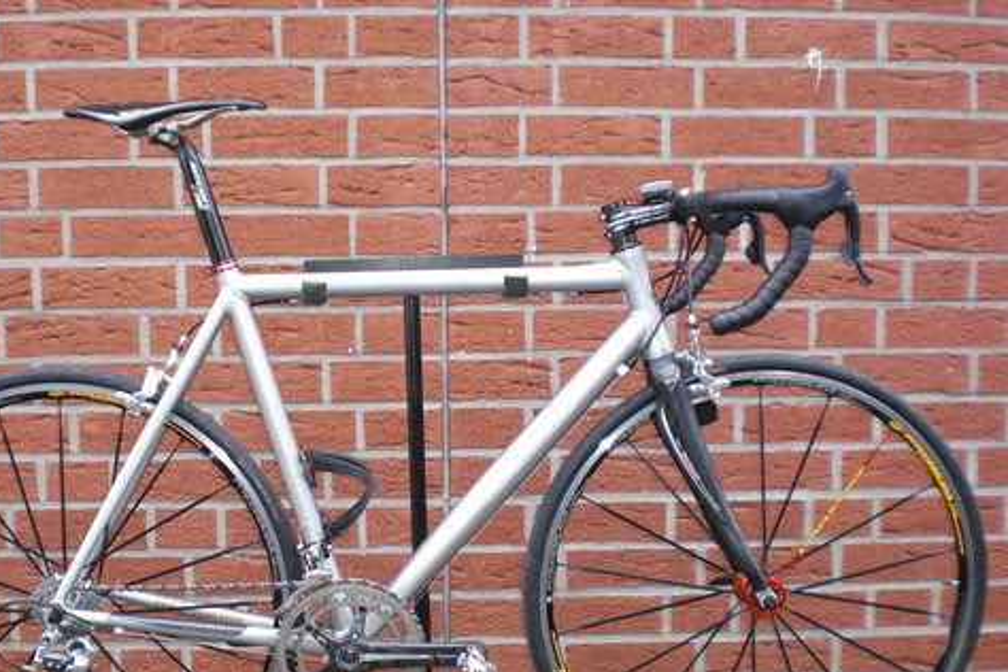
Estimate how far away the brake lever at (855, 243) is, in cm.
157.7
